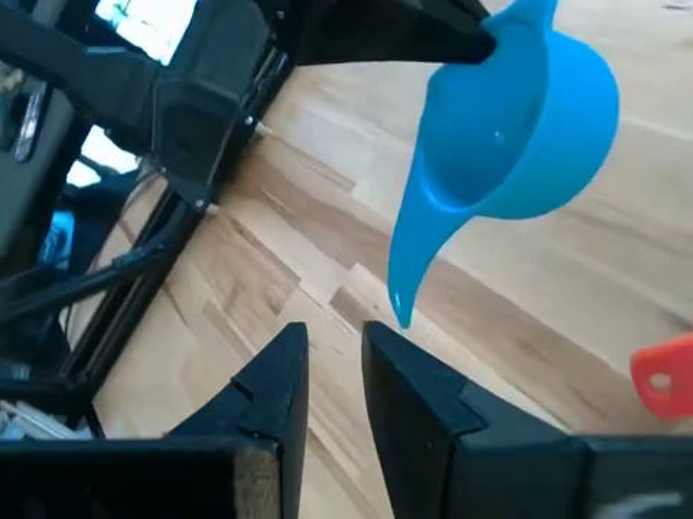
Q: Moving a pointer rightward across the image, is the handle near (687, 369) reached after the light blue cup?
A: yes
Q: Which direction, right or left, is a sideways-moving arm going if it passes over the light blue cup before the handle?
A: right
